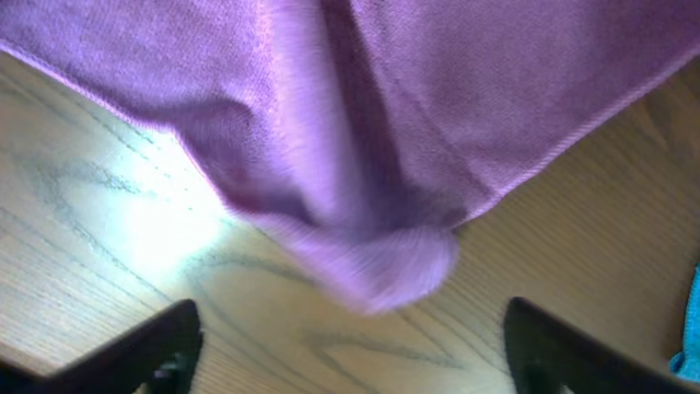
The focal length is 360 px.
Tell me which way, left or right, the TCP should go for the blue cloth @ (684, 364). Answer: right
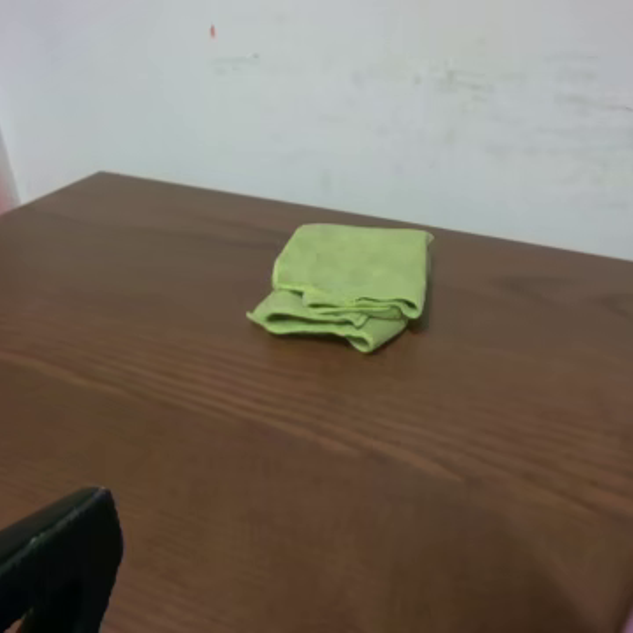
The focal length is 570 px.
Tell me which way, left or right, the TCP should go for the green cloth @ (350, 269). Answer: left
